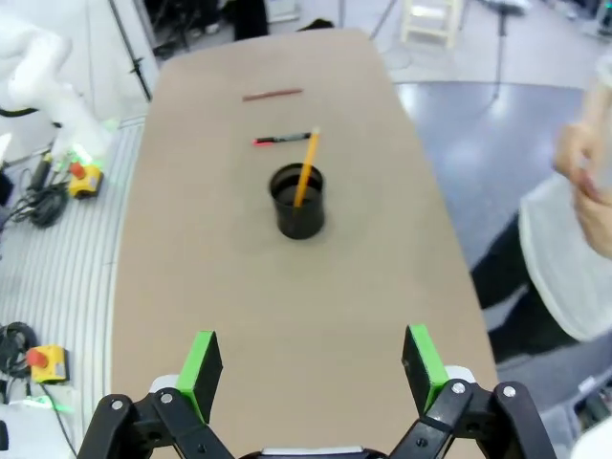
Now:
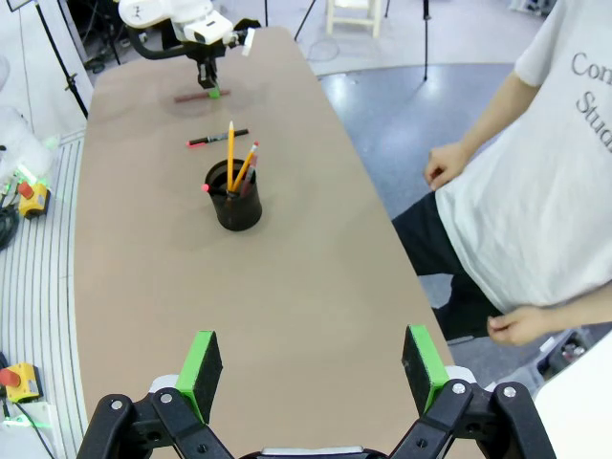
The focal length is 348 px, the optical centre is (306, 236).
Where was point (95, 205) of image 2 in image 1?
[148, 194]
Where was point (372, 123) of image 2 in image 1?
[441, 138]
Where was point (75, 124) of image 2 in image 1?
[137, 108]
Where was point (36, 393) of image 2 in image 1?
[63, 377]
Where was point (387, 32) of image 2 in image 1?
[461, 46]
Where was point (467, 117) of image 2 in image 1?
[536, 140]
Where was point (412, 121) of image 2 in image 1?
[481, 140]
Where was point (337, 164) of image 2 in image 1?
[410, 180]
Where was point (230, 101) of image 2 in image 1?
[302, 101]
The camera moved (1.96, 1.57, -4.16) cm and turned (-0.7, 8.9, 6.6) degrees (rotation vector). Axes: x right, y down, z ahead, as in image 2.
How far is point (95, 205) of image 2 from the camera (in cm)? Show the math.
In image 1: (148, 194)
Lens distortion: too large to triangulate
Depth by eye ≈ 62.2 cm
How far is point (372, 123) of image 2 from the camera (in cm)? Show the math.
In image 1: (441, 138)
Lens distortion: too large to triangulate
Depth by eye ≈ 206.2 cm
